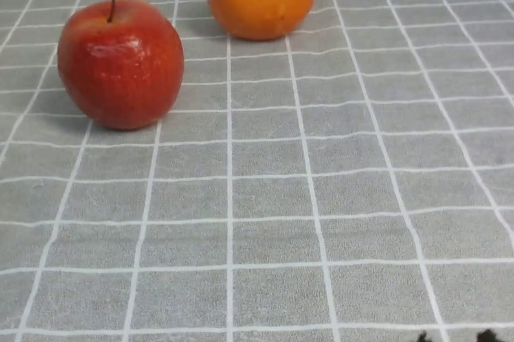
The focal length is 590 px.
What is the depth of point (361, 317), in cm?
27.0
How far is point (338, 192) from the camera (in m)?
0.337
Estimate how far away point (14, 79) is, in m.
0.458
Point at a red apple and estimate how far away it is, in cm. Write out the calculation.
Pixel: (120, 42)
Endpoints: (57, 64), (183, 64)
Size in pixels = 183 - 57 = 126 px
True size ≈ 7.8 cm
Distance = focal length × true size / size in pixels = 590 × 7.8 / 126 = 36.5 cm
